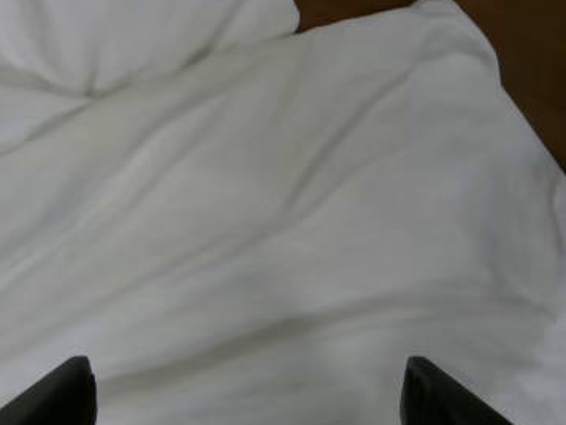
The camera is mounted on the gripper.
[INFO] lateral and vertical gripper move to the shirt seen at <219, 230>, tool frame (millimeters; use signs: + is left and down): 20, 78
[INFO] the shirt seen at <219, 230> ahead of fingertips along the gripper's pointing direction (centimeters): 19.3
